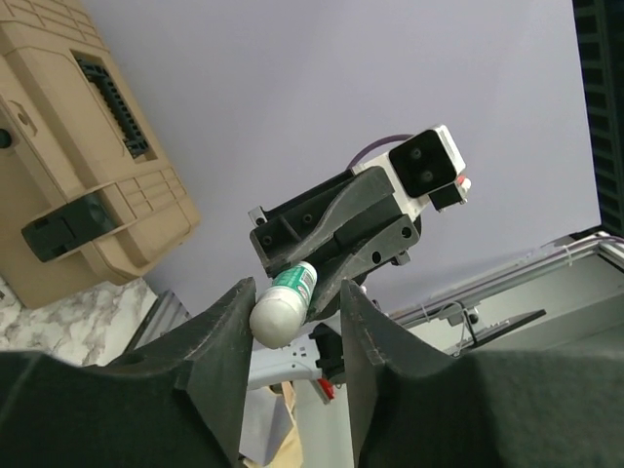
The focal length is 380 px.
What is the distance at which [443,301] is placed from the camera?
0.874 meters

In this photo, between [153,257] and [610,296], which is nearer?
[153,257]

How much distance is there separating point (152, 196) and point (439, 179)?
43.2cm

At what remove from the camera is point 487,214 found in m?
0.804

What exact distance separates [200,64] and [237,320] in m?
0.680

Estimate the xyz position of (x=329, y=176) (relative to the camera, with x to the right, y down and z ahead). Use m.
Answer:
(0.027, -0.124, 0.766)

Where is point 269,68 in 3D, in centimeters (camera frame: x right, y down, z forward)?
(-8.1, -30.2, 67.6)

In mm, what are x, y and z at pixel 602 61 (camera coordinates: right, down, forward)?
(1769, -1091, 2333)

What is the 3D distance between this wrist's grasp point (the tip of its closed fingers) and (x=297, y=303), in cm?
1.3

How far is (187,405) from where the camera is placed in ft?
0.210

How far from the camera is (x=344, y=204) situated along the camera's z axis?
0.776 feet

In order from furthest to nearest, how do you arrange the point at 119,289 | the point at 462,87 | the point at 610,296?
the point at 610,296
the point at 119,289
the point at 462,87

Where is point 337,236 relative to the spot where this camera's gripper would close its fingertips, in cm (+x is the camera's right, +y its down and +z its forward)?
(2.2, -2.0, 11.2)

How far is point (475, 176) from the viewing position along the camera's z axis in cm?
76.6

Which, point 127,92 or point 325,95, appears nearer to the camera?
point 127,92

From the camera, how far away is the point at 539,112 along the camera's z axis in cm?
70.7

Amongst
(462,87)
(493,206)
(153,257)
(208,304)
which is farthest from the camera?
(208,304)

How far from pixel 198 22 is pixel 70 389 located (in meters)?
0.739

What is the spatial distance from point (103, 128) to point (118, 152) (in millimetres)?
36

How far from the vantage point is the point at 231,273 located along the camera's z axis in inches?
34.24

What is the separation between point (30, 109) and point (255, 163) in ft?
1.246

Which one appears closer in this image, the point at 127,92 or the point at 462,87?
the point at 127,92

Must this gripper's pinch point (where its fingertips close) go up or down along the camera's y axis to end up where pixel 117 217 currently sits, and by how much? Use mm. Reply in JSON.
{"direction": "up", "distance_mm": 45}

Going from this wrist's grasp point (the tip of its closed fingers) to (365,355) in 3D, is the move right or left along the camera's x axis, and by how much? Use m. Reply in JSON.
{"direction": "right", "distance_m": 0.017}

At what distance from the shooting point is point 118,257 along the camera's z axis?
18.89 inches

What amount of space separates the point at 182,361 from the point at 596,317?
3654 millimetres

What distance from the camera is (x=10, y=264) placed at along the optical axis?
0.508m
